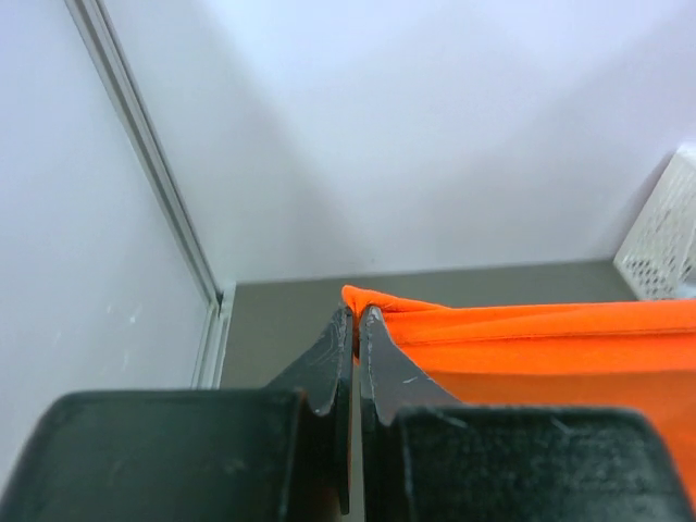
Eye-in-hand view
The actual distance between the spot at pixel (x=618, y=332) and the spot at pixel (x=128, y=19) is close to 63.1cm.
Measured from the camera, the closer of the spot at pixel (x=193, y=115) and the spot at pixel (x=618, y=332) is the spot at pixel (x=618, y=332).
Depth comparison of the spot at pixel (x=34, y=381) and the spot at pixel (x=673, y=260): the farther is the spot at pixel (x=673, y=260).
